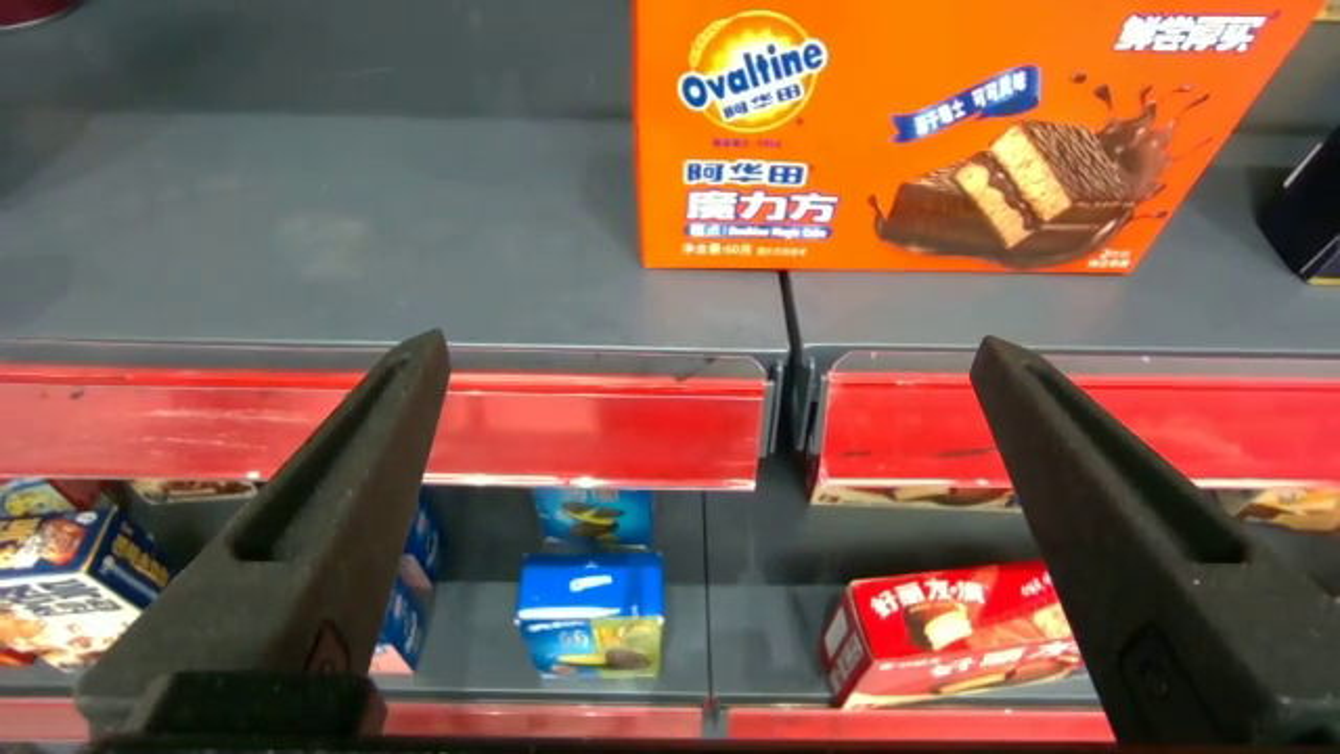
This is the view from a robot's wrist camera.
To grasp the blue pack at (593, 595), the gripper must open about 99 millimetres.
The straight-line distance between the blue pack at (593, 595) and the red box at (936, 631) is 240 millimetres.
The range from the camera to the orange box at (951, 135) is 202 millimetres.
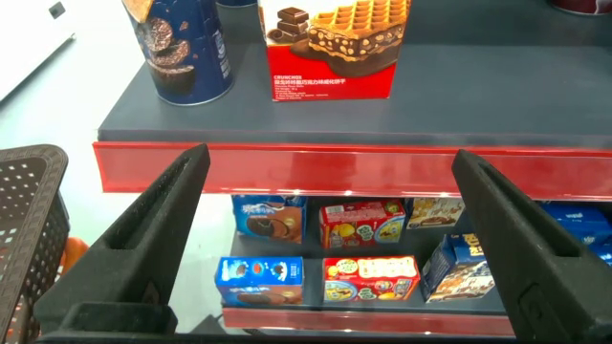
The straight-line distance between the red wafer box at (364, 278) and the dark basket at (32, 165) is 440 millimetres.
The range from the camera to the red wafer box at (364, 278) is 492 millimetres.
